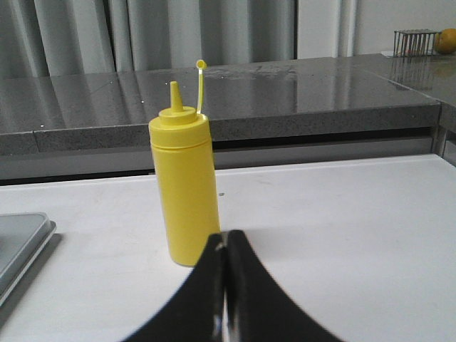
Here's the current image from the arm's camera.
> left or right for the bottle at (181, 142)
Left.
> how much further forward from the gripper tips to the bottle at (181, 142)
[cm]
22 centimeters.
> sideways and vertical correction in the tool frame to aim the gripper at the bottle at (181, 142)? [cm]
Left: 5 centimeters, then down: 3 centimeters.
